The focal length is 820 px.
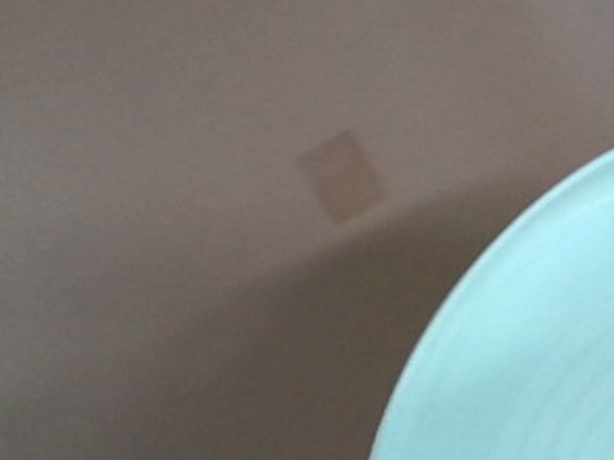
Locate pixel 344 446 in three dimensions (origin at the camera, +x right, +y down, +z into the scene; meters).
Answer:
(0.016, 0.088, 0.327)

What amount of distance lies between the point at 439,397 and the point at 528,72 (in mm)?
168

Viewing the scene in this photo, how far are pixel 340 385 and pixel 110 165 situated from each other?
0.395 feet

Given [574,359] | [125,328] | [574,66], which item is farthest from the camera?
[125,328]

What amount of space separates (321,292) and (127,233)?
0.076 meters

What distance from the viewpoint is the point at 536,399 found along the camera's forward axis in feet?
0.594

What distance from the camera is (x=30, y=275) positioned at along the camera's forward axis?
0.322 m

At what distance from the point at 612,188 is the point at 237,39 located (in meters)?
0.169

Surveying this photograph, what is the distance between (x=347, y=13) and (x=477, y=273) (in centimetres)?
15.7

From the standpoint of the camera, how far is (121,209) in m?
0.317

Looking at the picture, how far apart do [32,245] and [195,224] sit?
0.200 ft

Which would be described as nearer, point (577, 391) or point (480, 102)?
point (577, 391)

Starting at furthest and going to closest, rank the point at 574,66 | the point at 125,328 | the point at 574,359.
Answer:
the point at 125,328 > the point at 574,66 > the point at 574,359

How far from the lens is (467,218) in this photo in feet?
1.023

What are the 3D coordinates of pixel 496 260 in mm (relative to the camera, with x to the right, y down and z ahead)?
(41, 7, 175)

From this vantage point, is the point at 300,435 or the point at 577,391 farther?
the point at 300,435

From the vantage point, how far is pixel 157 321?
0.322m

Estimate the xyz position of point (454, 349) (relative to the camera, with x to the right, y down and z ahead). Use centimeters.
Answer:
(3.2, 2.6, 17.6)

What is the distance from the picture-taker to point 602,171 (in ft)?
0.574

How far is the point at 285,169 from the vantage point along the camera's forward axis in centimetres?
31.2

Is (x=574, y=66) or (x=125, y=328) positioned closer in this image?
(x=574, y=66)

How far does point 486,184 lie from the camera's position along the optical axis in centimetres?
31.0

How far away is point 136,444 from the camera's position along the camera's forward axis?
330 mm
